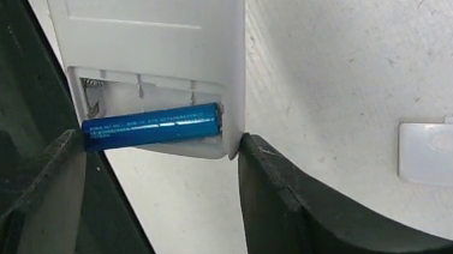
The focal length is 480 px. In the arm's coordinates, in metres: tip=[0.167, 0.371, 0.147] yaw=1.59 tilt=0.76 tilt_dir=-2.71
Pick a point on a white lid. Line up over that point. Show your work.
White lid: at (441, 155)
Going straight down, the gripper lands at: (161, 144)
Error right in the picture ≈ 0.105 m
Error up in the picture ≈ -0.037 m
Picture right, in the arm's axes = (cos(yaw), sin(yaw)) = (cos(1.59), sin(1.59)) = (-0.019, 1.000)
Picture up, in the arm's axes = (-sin(yaw), cos(yaw)) = (-1.000, -0.019)
Move = error right * picture right + error up * picture up = 0.105 * (-0.019, 1.000) + (-0.037) * (-1.000, -0.019) = (0.035, 0.106) m
Target = tip + move = (0.167, 0.371) + (0.035, 0.106) = (0.202, 0.477) m
Distance to move = sqrt(0.035^2 + 0.106^2) = 0.112 m
Already lined up (within 0.02 m)? 0.112 >= 0.02, so no
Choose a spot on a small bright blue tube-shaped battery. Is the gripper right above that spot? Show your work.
Small bright blue tube-shaped battery: at (188, 122)
Going straight down, the gripper lands at: (161, 144)
Error right in the picture ≈ 0.010 m
Error up in the picture ≈ 0.009 m
Picture right, in the arm's axes = (cos(yaw), sin(yaw)) = (cos(1.59), sin(1.59)) = (-0.019, 1.000)
Picture up, in the arm's axes = (-sin(yaw), cos(yaw)) = (-1.000, -0.019)
Move = error right * picture right + error up * picture up = 0.010 * (-0.019, 1.000) + 0.009 * (-1.000, -0.019) = (-0.009, 0.010) m
Target = tip + move = (0.167, 0.371) + (-0.009, 0.010) = (0.158, 0.381) m
Distance to move = sqrt((-0.009)^2 + 0.010^2) = 0.013 m
Lined up (within 0.02 m)? 0.013 < 0.02, so yes
